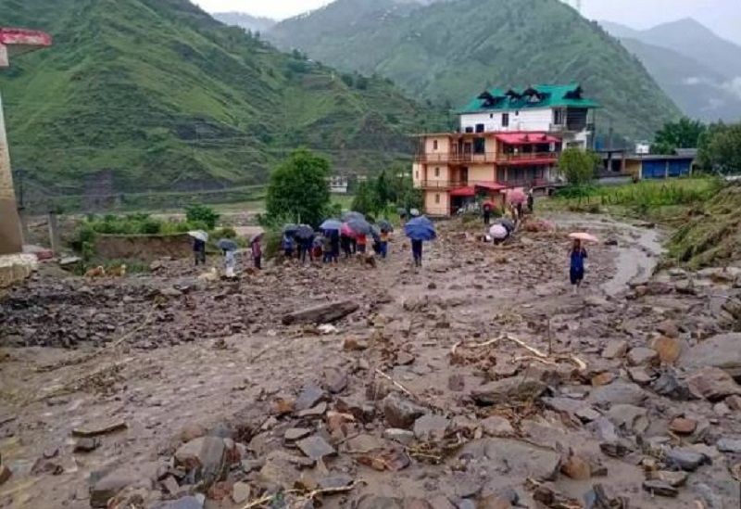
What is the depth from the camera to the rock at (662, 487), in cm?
628.1
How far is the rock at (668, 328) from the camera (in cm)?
1078.9
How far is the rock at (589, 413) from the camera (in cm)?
779.7
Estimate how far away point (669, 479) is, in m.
6.430
